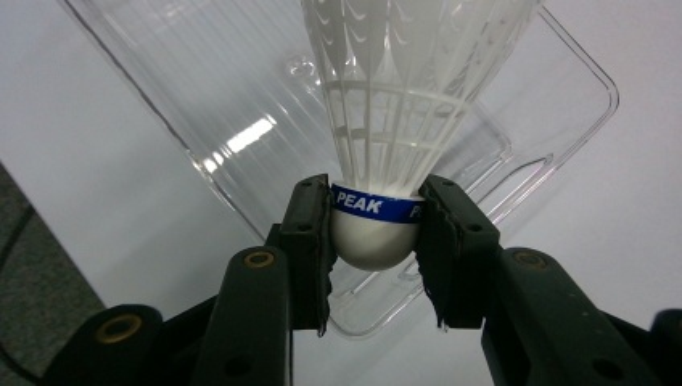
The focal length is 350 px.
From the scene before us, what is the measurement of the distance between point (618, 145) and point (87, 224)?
1.093ft

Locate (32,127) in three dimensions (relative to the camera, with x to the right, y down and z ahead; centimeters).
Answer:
(-17.6, -3.8, 19.8)

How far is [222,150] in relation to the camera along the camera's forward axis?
0.206 m

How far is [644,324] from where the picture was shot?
21.4cm

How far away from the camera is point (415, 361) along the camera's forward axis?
0.197 meters

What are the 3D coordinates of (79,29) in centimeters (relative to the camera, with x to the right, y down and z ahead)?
(-15.8, -9.9, 20.9)

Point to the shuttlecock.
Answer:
[378,234]

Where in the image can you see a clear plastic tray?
(200, 121)

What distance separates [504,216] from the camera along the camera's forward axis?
0.216 meters

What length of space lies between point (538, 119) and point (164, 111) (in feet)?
0.771

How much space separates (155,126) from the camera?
0.204m

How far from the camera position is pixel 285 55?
0.716ft

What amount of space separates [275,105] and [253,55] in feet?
0.116

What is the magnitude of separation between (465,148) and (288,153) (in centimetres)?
11.0

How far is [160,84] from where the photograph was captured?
0.682 ft

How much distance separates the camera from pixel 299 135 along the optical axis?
211mm
